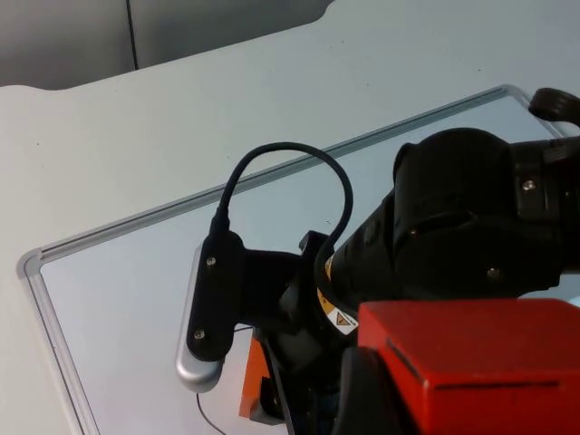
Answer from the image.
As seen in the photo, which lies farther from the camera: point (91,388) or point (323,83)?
point (323,83)

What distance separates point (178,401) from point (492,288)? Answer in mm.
280

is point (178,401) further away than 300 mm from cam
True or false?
true

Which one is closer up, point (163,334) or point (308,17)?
point (163,334)

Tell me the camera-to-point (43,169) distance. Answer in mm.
549

